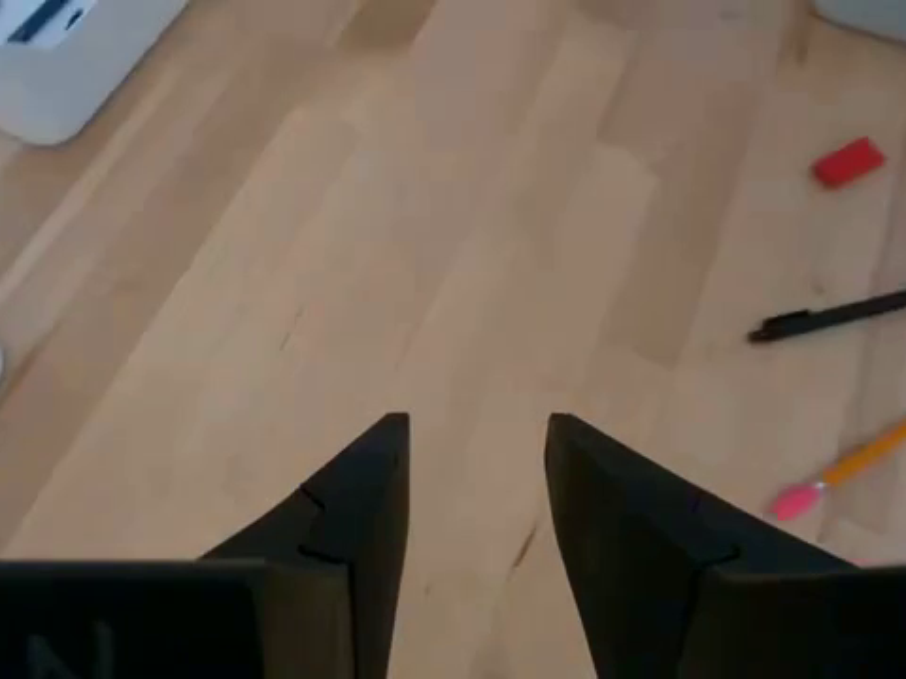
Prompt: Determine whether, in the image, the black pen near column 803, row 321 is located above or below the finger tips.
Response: above

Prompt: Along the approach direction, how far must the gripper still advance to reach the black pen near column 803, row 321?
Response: 24.0 cm

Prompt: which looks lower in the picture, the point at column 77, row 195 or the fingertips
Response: the fingertips

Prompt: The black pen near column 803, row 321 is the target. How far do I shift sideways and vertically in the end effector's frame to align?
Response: 21.1 cm right / 5.2 cm down

